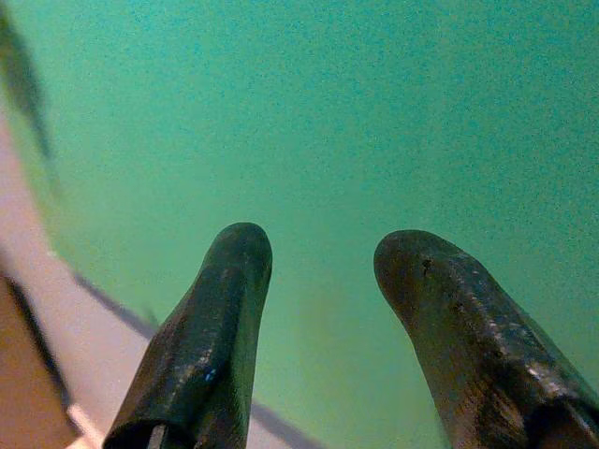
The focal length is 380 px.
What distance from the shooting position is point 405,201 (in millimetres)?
127

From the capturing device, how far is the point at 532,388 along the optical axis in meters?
0.054

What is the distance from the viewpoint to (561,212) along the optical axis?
0.102 metres

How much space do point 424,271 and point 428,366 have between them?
0.022 metres

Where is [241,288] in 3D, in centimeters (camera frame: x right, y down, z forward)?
(-1.1, 1.3, 6.9)

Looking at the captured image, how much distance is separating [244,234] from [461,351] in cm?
5.2

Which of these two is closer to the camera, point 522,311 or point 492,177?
point 522,311

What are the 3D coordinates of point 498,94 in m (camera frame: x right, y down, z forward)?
(0.054, -0.034, 0.102)

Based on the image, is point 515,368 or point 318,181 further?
point 318,181

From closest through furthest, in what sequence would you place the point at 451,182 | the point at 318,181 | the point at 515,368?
the point at 515,368 < the point at 451,182 < the point at 318,181

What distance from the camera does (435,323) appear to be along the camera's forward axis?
0.074m

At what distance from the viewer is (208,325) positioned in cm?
6.1

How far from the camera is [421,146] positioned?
0.388 feet

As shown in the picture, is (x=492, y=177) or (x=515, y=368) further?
(x=492, y=177)

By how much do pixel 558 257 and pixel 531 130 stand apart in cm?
3.7

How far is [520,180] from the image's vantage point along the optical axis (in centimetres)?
10.5

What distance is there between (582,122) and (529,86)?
1.6cm

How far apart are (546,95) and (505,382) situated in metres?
0.076

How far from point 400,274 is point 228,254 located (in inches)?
1.63

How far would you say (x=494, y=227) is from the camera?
0.113 metres

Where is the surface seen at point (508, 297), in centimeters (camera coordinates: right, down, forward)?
(3.7, 1.4, 6.7)

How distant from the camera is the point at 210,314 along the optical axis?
63mm

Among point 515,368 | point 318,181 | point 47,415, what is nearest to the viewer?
point 515,368
